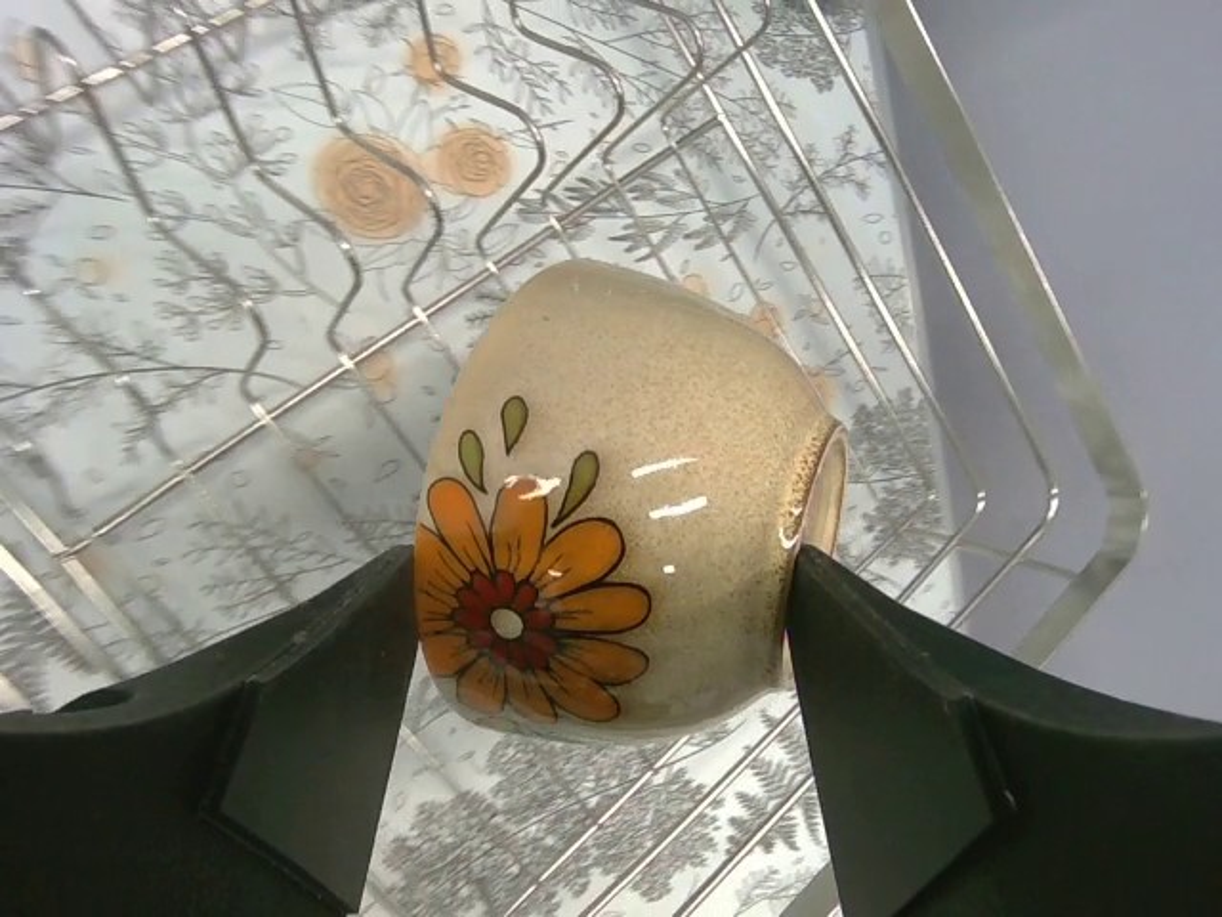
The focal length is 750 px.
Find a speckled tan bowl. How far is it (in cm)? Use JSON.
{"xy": [650, 478], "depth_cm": 12.8}
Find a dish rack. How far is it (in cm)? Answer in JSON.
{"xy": [230, 363], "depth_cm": 25.8}
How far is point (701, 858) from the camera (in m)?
0.33
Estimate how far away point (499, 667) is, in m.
0.14
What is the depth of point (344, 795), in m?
0.10
